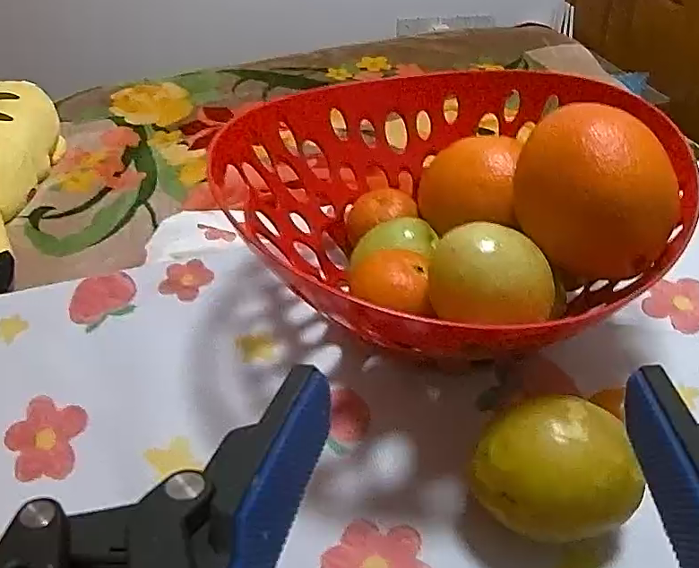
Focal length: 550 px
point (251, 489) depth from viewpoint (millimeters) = 83
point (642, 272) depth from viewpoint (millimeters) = 216
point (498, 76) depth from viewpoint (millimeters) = 342
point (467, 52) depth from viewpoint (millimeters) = 1315
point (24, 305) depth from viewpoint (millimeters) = 331
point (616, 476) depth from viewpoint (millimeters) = 172
